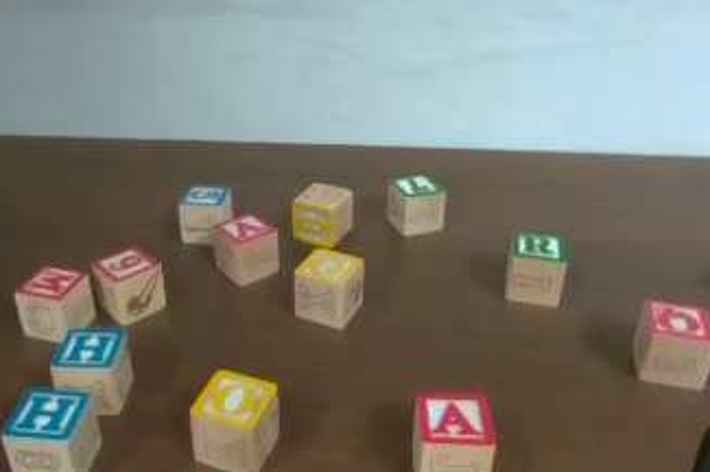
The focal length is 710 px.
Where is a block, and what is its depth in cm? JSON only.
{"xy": [453, 422], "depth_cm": 29.6}
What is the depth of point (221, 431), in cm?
30.1
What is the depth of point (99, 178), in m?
0.577
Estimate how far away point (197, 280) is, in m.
0.446
